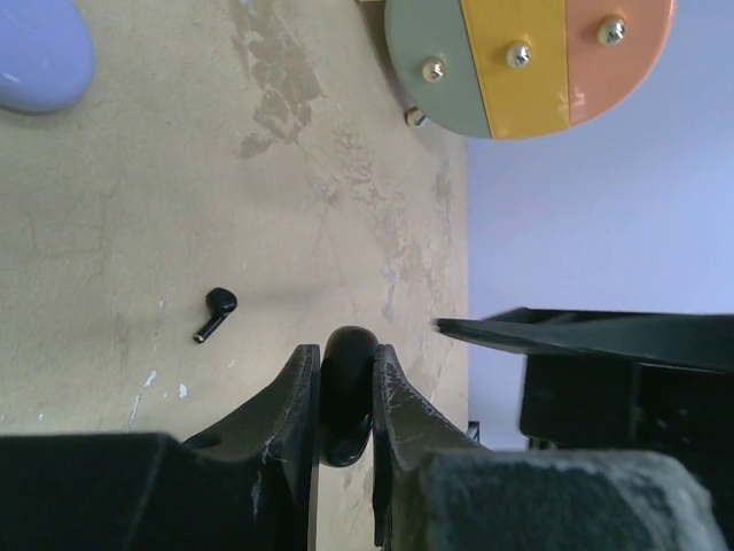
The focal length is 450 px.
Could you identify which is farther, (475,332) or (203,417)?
(203,417)

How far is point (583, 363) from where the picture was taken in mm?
199

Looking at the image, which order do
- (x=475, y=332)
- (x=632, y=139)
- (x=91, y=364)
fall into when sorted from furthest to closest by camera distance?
(x=632, y=139), (x=91, y=364), (x=475, y=332)

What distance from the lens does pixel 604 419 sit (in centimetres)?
18.9

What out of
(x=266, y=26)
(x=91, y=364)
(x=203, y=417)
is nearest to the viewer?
(x=91, y=364)

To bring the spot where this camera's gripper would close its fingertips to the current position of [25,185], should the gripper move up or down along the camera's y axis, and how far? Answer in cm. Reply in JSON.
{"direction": "up", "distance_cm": 6.0}

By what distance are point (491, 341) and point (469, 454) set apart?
137 millimetres

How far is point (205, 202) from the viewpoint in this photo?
0.247 m

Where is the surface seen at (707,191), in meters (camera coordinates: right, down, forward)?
(0.502, -0.132, 0.661)

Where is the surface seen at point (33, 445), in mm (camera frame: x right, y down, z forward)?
(-25, 12, 33)

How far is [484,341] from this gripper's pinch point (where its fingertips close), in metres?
0.055

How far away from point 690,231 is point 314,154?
2.040 feet

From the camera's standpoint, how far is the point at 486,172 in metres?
0.793

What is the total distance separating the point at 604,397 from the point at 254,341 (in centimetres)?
19.9

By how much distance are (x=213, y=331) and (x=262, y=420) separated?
177 mm

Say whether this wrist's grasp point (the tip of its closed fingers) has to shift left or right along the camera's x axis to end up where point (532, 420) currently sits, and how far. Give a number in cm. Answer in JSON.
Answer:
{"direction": "right", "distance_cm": 8.4}

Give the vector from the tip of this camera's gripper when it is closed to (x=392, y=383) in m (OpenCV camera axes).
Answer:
(0.013, 0.000, -0.041)

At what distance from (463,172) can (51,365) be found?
68.9 cm

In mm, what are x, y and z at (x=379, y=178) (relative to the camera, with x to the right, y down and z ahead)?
(6, -102, 453)

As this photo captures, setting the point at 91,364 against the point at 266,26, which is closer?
the point at 91,364

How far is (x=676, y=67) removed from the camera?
26.37 inches

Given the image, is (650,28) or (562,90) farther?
(562,90)

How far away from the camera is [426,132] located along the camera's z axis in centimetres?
58.5

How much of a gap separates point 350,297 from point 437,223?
272 mm

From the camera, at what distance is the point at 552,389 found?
206 mm

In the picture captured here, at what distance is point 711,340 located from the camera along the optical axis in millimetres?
159

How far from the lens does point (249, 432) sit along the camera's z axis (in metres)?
0.078
